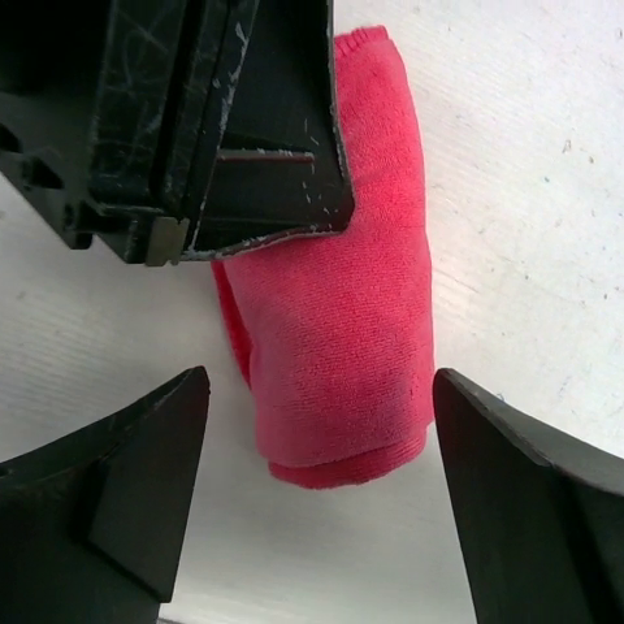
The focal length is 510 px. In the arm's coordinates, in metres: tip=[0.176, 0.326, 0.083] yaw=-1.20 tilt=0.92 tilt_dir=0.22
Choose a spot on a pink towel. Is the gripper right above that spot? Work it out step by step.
Pink towel: pixel (328, 315)
Spot straight below the gripper: (312, 378)
Error right in the image ≈ 0.005 m
Error up in the image ≈ 0.019 m
Image right, in the arm's axes = (cos(yaw), sin(yaw)) = (cos(-1.20), sin(-1.20)) = (0.362, -0.932)
Image up, in the arm's axes = (-sin(yaw), cos(yaw)) = (0.932, 0.362)
Move = error right × image right + error up × image up = 0.005 × (0.362, -0.932) + 0.019 × (0.932, 0.362) = (0.020, 0.002) m
Target = tip + move = (0.176, 0.326) + (0.020, 0.002) = (0.196, 0.328) m
Length of the move = √(0.020² + 0.002²) = 0.02010 m
Lined up (within 0.02 m)? 0.02010 ≥ 0.02, so no
